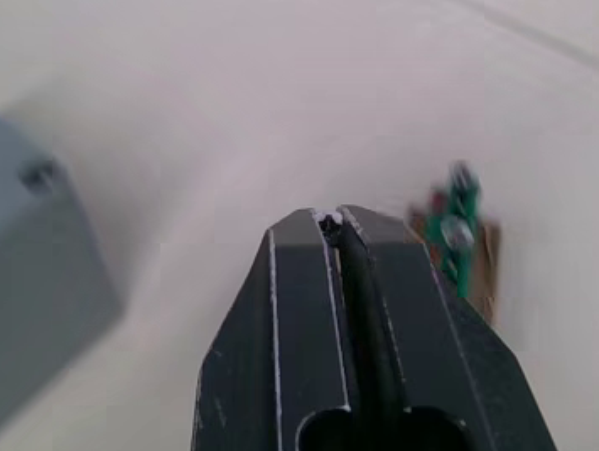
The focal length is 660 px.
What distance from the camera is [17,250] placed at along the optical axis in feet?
0.436

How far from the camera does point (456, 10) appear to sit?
25.5 cm

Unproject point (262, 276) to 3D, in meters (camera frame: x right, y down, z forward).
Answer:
(-0.004, 0.006, 0.074)

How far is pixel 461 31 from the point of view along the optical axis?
24.7 centimetres

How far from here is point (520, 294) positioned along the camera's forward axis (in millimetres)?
174

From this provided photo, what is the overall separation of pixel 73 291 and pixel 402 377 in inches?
4.43

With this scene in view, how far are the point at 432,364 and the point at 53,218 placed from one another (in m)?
0.100

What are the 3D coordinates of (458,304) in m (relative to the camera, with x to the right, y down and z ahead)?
(0.017, 0.009, 0.071)

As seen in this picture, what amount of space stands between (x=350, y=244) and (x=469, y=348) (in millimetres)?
20

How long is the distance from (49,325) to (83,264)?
0.054 ft

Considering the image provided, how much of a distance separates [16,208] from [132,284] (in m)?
0.053

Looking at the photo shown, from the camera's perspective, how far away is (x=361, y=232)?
8.1cm

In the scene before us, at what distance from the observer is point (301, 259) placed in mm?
75

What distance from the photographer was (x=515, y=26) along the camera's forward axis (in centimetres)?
24.8

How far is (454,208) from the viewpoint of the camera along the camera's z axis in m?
0.184

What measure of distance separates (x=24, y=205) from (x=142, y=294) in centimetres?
5.3

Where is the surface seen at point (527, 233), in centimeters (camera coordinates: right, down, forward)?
(6.3, 0.2, 18.5)

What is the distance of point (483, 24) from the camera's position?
249 mm
